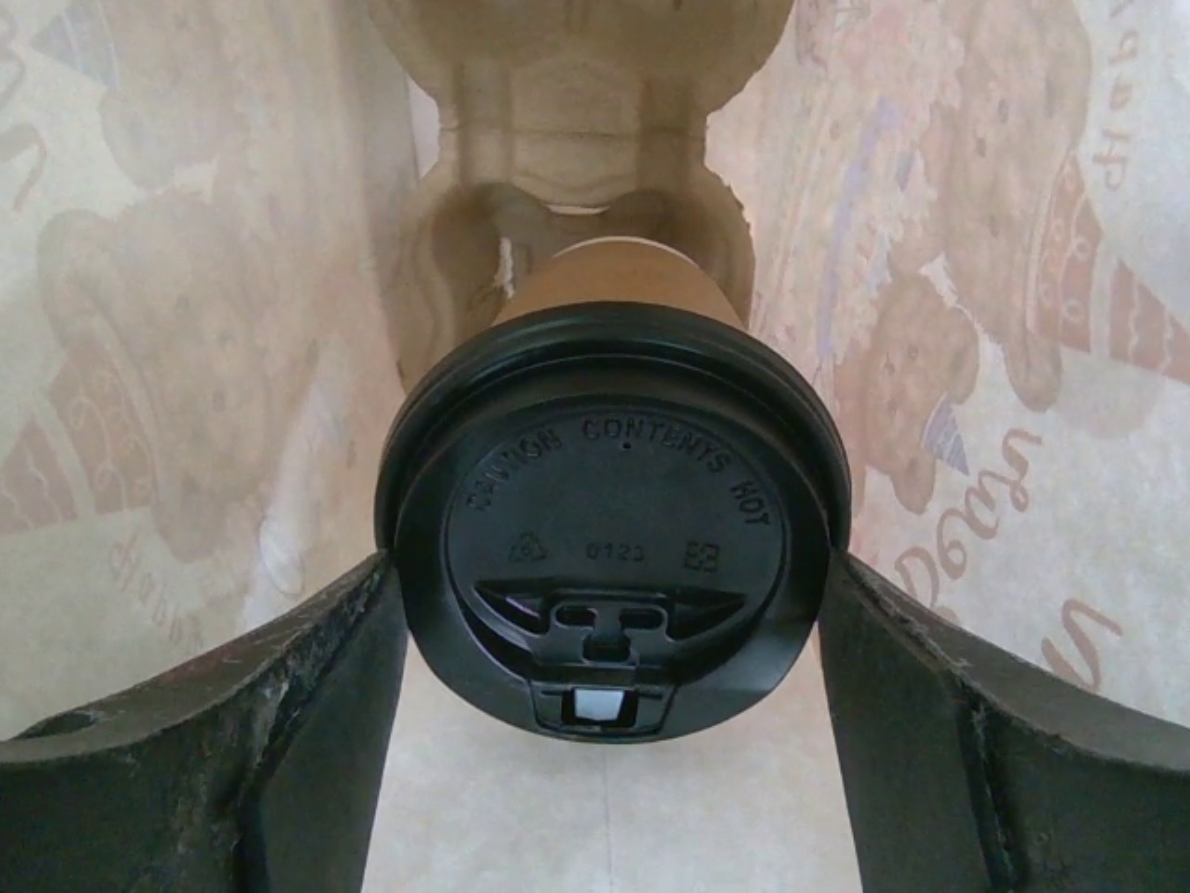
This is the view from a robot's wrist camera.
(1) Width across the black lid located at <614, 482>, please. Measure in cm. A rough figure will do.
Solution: Around 8 cm
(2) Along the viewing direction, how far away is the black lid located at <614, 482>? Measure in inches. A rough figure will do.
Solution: Around 5 in
